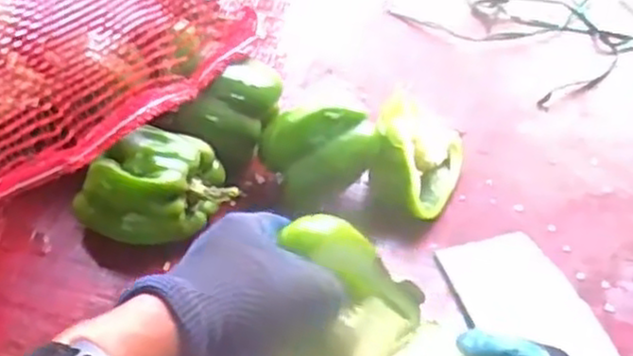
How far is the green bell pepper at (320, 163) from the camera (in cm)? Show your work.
Endpoints: (258, 150), (379, 150)
Physical size ≈ 9.4 cm
Size in pixels = 379 − 258 = 121 px
Focal length ≈ 740 px
Depth = focal length × physical size ÷ size in pixels = 740 × 9.4 ÷ 121 = 57.5 cm
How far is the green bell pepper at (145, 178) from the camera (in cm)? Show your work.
Endpoints: (92, 232), (207, 142)
Physical size ≈ 11.0 cm
Size in pixels = √((207 − 92)² + (232 − 142)²) = 146 px
Depth = focal length × physical size ÷ size in pixels = 740 × 11.0 ÷ 146 = 55.8 cm
